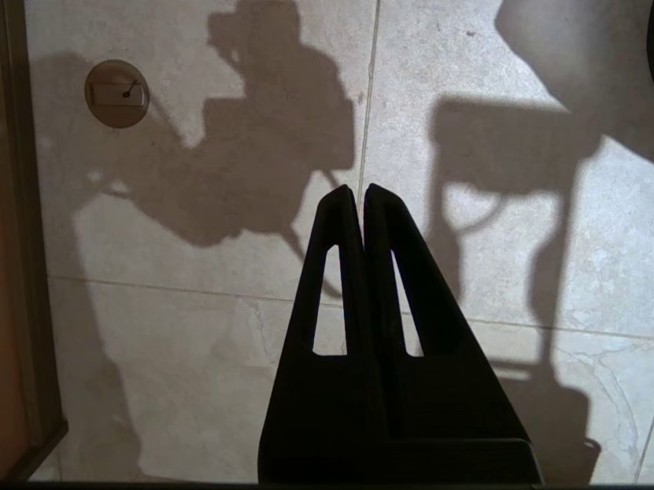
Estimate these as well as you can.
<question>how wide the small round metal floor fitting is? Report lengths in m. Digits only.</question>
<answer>0.059</answer>
